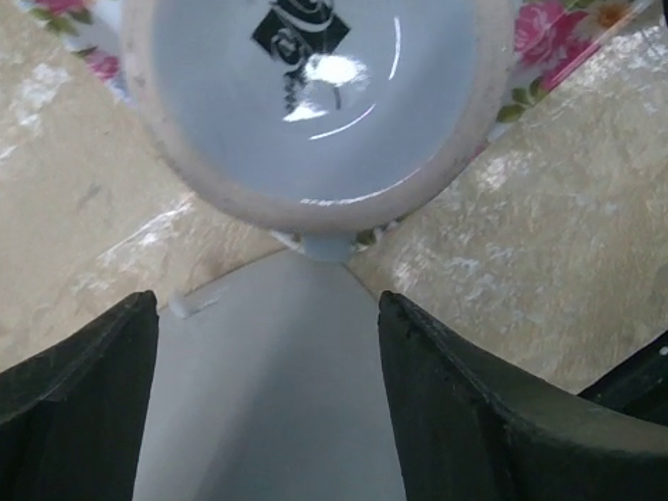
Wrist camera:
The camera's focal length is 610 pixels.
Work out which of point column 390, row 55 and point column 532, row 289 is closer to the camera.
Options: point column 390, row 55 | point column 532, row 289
point column 390, row 55

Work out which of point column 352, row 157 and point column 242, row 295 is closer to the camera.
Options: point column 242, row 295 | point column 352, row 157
point column 352, row 157

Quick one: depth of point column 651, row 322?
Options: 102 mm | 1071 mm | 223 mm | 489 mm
223 mm

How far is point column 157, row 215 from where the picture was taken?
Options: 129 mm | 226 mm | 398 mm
226 mm

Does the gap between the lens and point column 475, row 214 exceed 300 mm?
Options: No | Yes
No

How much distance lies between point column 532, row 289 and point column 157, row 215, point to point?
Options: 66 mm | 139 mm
139 mm

